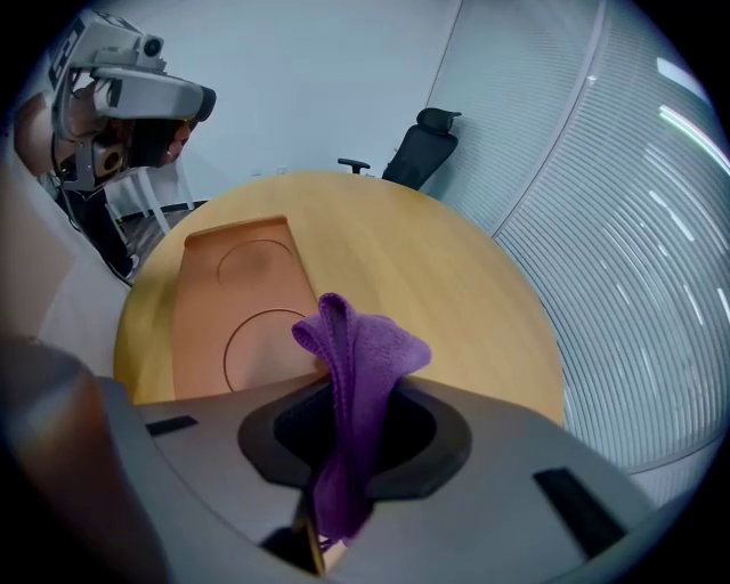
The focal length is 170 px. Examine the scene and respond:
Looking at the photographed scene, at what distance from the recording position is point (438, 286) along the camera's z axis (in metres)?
0.33

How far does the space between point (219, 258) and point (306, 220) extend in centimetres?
22.9

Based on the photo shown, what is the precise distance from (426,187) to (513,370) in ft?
4.36

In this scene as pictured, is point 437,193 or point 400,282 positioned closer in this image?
point 400,282

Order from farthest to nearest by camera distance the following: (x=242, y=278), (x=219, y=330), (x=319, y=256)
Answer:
(x=319, y=256), (x=242, y=278), (x=219, y=330)

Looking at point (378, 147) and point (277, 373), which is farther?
point (378, 147)

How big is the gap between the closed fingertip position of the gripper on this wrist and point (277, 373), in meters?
0.07

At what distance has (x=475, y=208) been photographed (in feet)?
2.60

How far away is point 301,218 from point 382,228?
192 mm

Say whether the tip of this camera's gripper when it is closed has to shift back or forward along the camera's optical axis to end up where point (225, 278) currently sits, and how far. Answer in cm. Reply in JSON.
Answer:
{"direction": "forward", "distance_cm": 4.7}

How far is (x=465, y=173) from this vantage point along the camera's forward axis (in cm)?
81.1

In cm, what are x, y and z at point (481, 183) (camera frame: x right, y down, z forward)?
(62.5, -55.8, 72.2)

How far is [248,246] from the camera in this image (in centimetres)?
18.5

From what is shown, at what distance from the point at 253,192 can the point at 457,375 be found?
2.069ft

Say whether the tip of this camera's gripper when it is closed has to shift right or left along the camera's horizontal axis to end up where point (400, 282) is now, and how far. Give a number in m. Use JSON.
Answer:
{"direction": "right", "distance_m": 0.075}

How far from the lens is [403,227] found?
43.7 centimetres

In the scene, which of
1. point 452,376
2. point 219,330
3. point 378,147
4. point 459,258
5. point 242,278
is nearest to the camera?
point 219,330

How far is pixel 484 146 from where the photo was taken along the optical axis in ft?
2.13

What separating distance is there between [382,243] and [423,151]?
3.289 feet

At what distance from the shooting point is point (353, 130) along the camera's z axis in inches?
50.77

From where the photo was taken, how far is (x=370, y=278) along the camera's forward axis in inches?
11.72

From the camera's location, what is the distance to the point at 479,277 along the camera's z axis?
391 mm

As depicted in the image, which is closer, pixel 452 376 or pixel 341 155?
pixel 452 376

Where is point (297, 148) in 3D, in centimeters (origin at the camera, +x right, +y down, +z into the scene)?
(-65.4, -137.2, 135.5)

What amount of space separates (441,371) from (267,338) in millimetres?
230

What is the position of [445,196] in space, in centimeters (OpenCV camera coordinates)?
(54.5, -61.3, 100.8)

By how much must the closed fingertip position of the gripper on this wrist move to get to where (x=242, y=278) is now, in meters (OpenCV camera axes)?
(-0.120, -0.063, 0.052)
